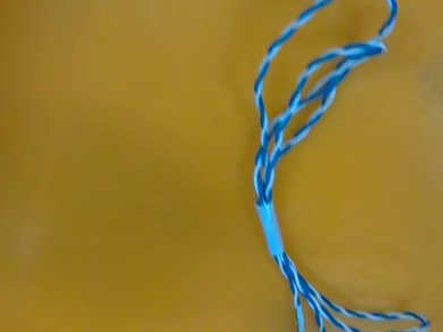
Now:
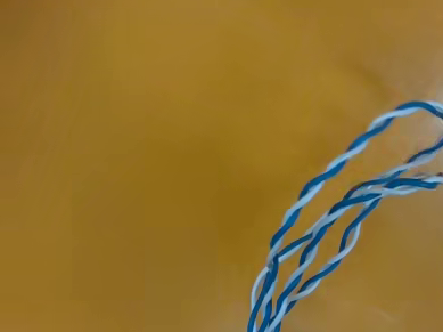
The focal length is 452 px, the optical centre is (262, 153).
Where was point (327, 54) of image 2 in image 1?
[249, 0]
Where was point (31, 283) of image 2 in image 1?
[64, 217]
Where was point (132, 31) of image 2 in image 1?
[105, 8]
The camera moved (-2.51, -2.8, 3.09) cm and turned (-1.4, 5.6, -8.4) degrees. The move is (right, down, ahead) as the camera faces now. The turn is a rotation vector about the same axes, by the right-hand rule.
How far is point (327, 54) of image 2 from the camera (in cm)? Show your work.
In image 1: (249, 0)
Lens distortion: small
With the camera's turn undone = (249, 0) rotated by (1.4, -5.6, 8.4) degrees = (228, -17)
Shift in x = 228 - 327 = -99 px
Pixels from centre = 228 - 262 = -34 px
Depth = (focal length * move right - pixels from centre * move ahead) / shift = (452 * (-2.51) - (-34) * 3.09) / (-99) = (-1134.52 - (-105.06)) / (-99) = -1029.46 / (-99) = 10.4 cm
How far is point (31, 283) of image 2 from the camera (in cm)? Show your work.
In image 1: (64, 217)
Lens distortion: small
With the camera's turn undone = (64, 217) rotated by (1.4, -5.6, 8.4) degrees = (3, 174)
Shift in y = 174 - 283 = -109 px
Pixels from centre = 174 - 153 = 21 px
Depth = (focal length * move down - pixels from centre * move ahead) / shift = (452 * (-2.8) - 21 * 3.09) / (-109) = (-1265.6 - 64.89) / (-109) = -1330.49 / (-109) = 12.2 cm
